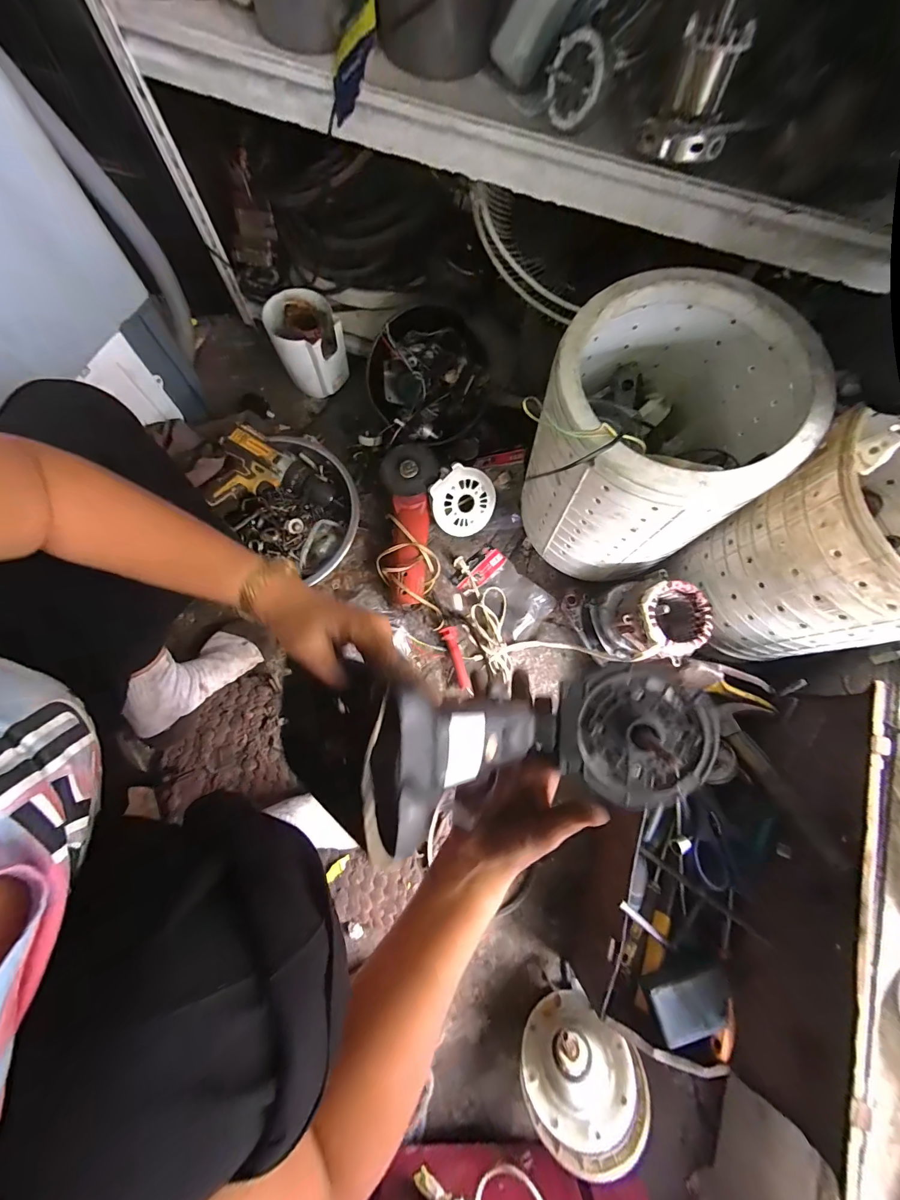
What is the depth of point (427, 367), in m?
0.688
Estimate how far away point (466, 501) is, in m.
0.715
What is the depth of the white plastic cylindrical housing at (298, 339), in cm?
79.9
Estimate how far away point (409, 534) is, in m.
0.669
